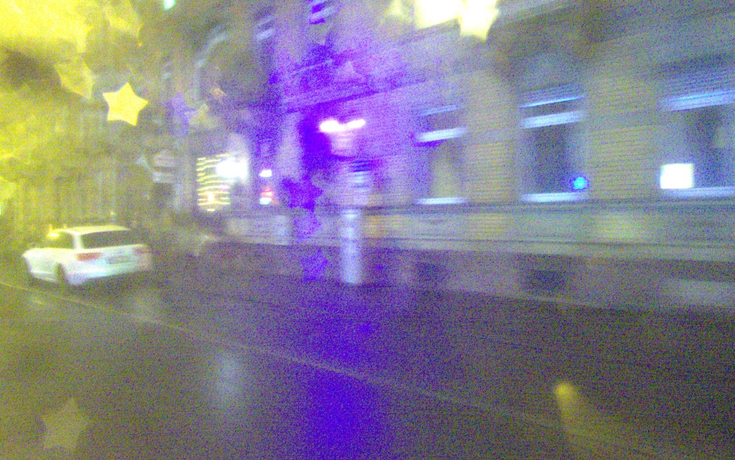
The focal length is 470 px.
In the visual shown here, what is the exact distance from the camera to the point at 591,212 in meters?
7.98

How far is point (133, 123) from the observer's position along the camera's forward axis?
1851cm

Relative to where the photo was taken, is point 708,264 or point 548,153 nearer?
point 708,264

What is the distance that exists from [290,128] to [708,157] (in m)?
8.97

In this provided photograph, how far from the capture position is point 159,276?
12.7 m

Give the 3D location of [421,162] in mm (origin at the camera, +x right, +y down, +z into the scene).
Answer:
(1168, -1439, 10271)

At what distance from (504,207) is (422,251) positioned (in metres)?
1.96

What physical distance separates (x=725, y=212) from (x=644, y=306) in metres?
1.68

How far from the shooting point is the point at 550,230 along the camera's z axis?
847 centimetres

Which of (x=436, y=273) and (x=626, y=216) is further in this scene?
(x=436, y=273)

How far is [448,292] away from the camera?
9409mm

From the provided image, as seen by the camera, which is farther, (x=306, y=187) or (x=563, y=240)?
(x=306, y=187)

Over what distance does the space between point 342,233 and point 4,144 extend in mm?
29608

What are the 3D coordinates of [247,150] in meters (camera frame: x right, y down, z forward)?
(-3.53, -2.27, 13.61)

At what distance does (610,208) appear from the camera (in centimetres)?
778

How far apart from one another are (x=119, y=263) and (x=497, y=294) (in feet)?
26.6

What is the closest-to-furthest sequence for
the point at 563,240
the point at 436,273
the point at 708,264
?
the point at 708,264, the point at 563,240, the point at 436,273

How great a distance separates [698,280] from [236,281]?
9.31m

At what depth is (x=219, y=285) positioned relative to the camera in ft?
36.2

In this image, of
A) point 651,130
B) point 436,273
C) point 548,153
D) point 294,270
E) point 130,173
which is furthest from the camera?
point 130,173

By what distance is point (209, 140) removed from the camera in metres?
14.8

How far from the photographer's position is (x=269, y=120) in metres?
12.6

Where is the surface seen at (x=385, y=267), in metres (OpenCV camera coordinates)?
(0.38, 0.80, 10.36)
